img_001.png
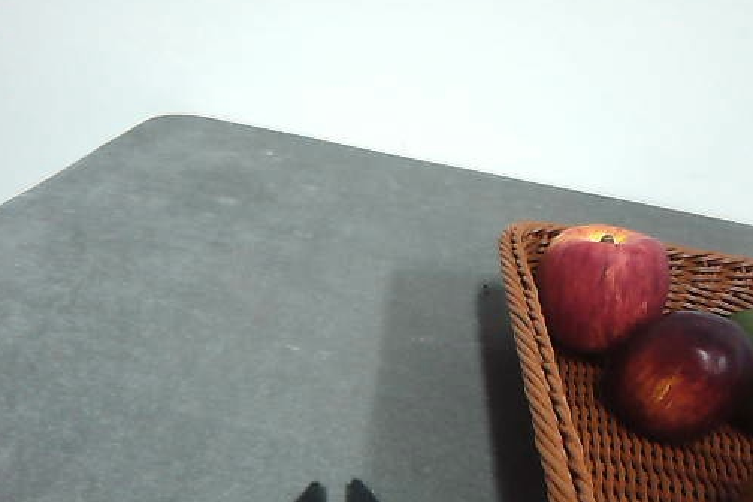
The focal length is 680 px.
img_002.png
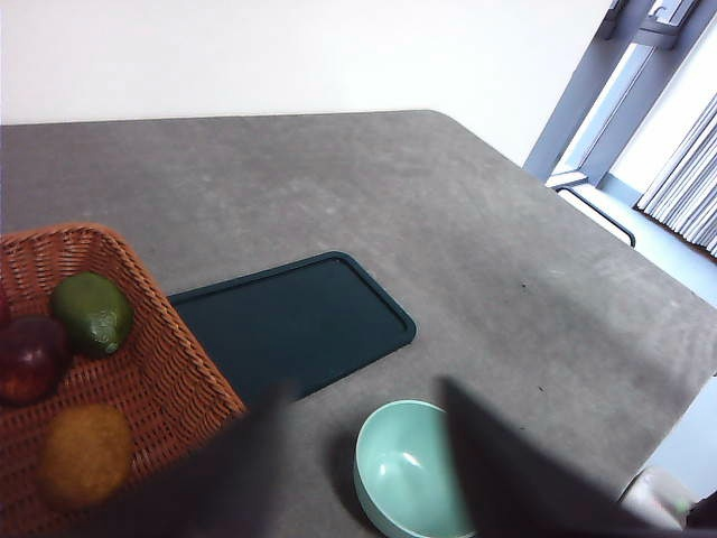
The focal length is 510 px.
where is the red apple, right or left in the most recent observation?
left
